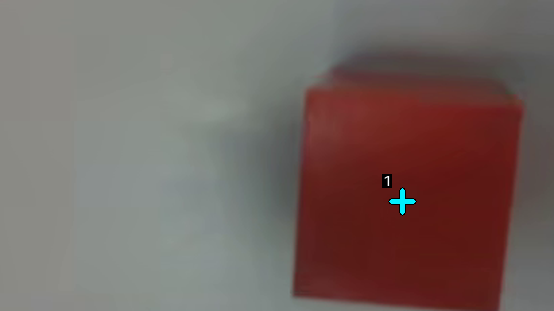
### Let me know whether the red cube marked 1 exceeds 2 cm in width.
Yes.

